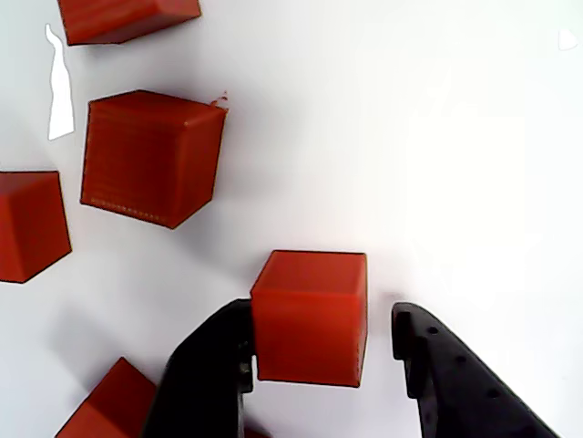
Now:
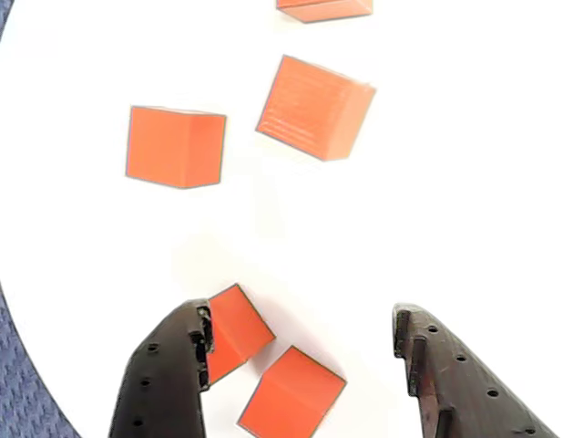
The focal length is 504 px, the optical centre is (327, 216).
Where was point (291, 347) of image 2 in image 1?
hidden
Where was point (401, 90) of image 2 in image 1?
[260, 100]
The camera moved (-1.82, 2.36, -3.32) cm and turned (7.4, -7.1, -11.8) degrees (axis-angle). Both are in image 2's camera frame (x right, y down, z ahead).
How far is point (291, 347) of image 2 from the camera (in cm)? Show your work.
Match in image 1: hidden, so can't triangulate
Depth ≈ 15.4 cm
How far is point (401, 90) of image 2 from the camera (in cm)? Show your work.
Match in image 1: (260, 100)
Lens distortion: small
With the camera's turn undone = (260, 100) rotated by (-7.4, 7.1, 11.8) degrees = (341, 163)
Parallax in y = 163 - 90 = 73 px
Pixels from centre = 163 - 216 = -53 px
Depth = (focal length × move down - pixels from centre × move ahead) / parallax = (504 × 2.36 - (-53) × (-3.32)) / 73 = (1189.44 - 175.96) / 73 = 1013.48 / 73 = 13.9 cm
